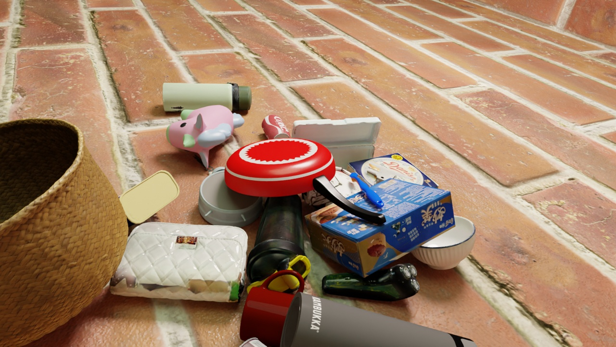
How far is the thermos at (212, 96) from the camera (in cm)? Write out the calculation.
Edges: (162, 97), (251, 97)
True span parallel to the image plane: about 24.0 cm
Span in pixels = 251 - 162 = 89 px
Focal length: about 440 px
Depth = focal length * true span / span in pixels = 440 * 24.0 / 89 = 118.7 cm
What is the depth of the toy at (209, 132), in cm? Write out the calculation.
Edges: (222, 105), (186, 150)
True span parallel to the image plane: about 13.3 cm
Span in pixels = sqrt((222 - 186)^2 + (150 - 105)^2) = 58 px
Depth = focal length * true span / span in pixels = 440 * 13.3 / 58 = 100.9 cm
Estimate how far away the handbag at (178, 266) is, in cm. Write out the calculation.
Edges: (120, 261), (245, 268)
True span parallel to the image plane: about 19.6 cm
Span in pixels = sqrt((245 - 120)^2 + (268 - 261)^2) = 125 px
Depth = focal length * true span / span in pixels = 440 * 19.6 / 125 = 69.0 cm
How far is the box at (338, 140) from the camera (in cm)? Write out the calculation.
Edges: (291, 135), (379, 131)
True span parallel to the image plane: about 19.2 cm
Span in pixels = sqrt((379 - 291)^2 + (135 - 131)^2) = 88 px
Depth = focal length * true span / span in pixels = 440 * 19.2 / 88 = 96.0 cm
